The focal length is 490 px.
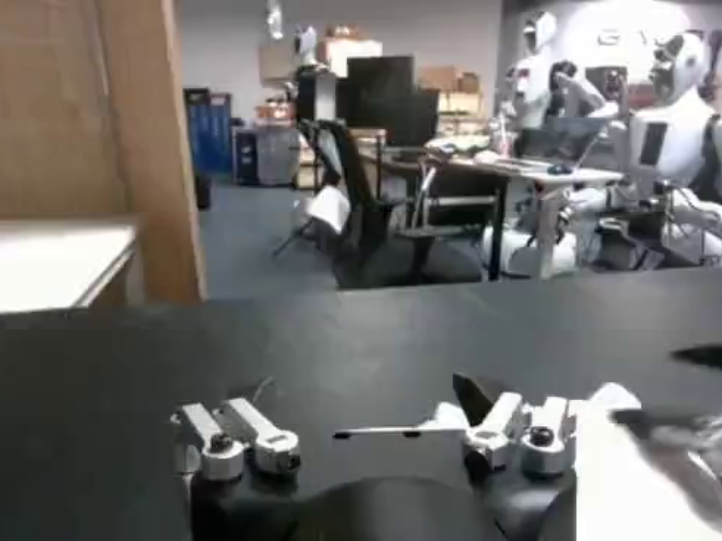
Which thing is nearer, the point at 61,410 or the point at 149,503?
the point at 149,503

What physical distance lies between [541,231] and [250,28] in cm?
732.4

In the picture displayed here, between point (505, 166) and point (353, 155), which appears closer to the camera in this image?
point (353, 155)

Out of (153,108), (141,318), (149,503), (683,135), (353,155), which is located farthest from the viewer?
(683,135)

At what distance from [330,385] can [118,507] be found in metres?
0.191

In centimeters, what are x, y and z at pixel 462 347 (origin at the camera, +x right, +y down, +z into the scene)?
(10.3, 7.9, 50.2)

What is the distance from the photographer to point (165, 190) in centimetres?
106.9

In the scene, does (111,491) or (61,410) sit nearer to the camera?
(111,491)

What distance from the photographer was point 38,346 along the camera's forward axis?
19.51 inches

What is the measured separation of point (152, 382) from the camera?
0.434 m

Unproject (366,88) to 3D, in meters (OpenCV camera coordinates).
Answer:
(0.026, -0.879, 2.349)

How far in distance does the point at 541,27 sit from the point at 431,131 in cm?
103.7

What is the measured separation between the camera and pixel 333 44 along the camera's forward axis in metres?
7.945

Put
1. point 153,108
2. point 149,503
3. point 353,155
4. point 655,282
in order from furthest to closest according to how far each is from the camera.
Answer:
point 353,155 > point 153,108 > point 655,282 > point 149,503

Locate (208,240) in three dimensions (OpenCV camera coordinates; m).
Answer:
(-1.313, -0.258, 4.107)

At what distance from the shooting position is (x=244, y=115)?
26.657 ft

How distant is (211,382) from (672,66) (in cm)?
221.0

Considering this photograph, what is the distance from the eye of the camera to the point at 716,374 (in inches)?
18.02

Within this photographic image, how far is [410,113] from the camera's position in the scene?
7.675 feet

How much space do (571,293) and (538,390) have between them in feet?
0.841

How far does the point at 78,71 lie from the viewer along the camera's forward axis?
120.2cm

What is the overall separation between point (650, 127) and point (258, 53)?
282.35 inches

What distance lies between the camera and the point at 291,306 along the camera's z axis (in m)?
0.597
